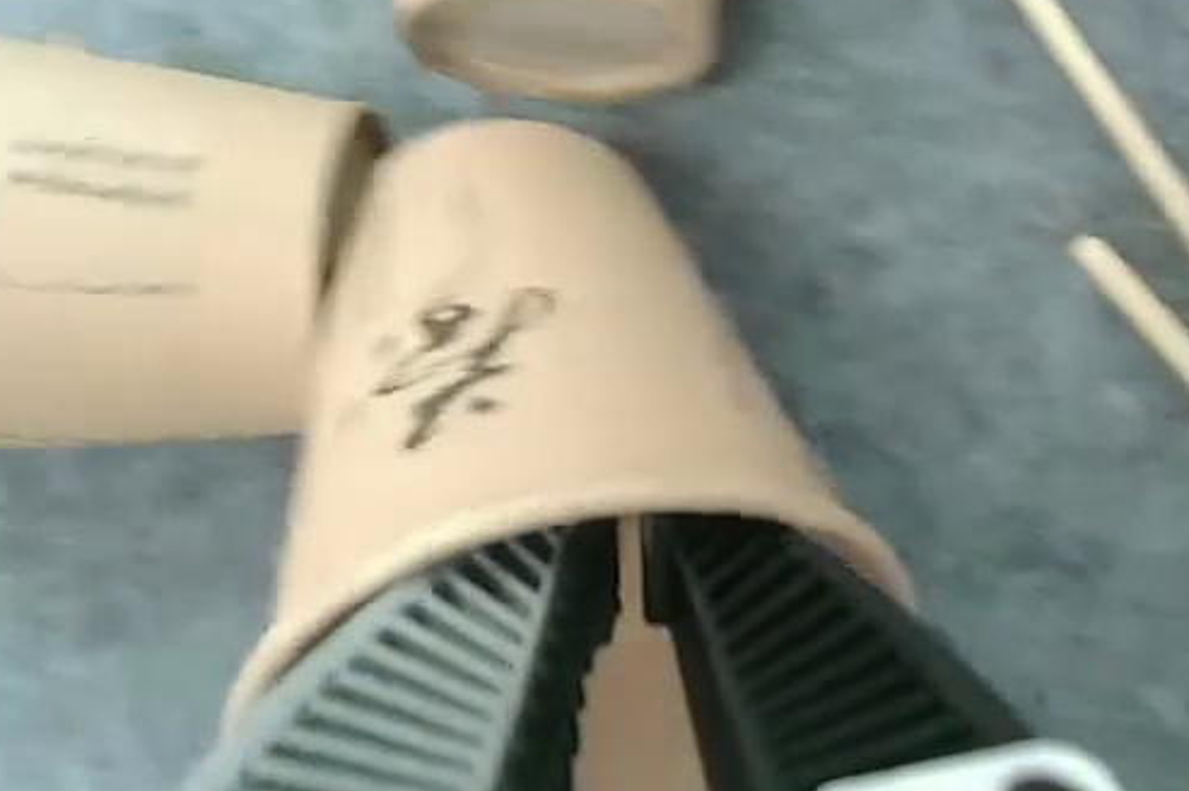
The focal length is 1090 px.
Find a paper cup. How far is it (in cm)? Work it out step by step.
Position in the image: (157, 211)
Endpoints: (174, 71), (174, 437)
Apparent size = 437 - 71 = 366 px
Real size ≈ 5.4 cm
Distance = focal length · real size / apparent size = 1090 · 5.4 / 366 = 16.1 cm
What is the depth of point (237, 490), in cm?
20.2
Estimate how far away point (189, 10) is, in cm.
22.8
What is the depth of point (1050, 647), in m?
0.187
